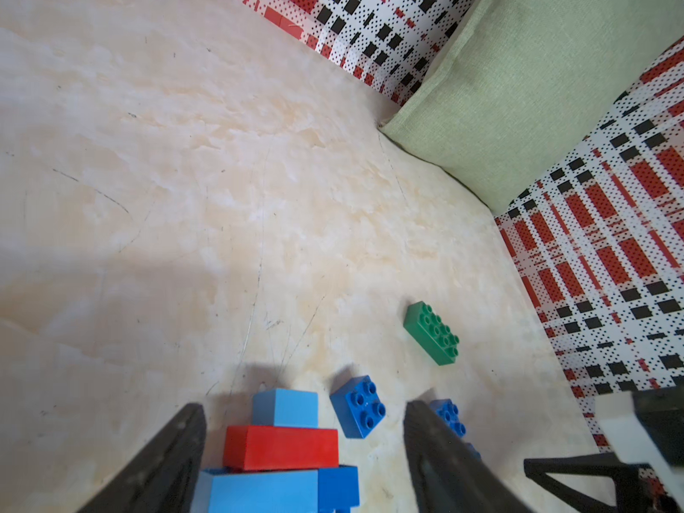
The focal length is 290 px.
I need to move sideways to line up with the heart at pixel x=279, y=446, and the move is 1.3 cm left.
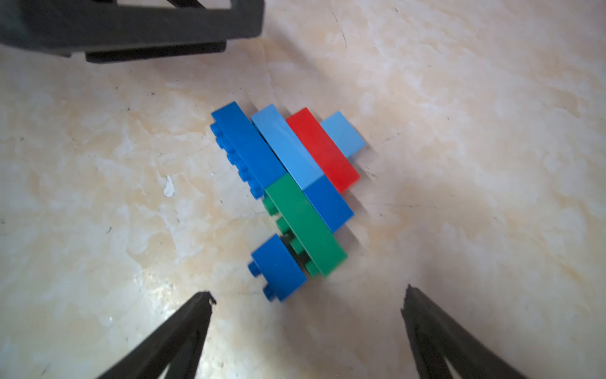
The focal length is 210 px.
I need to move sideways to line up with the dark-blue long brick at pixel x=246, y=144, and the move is 4.2 cm left.
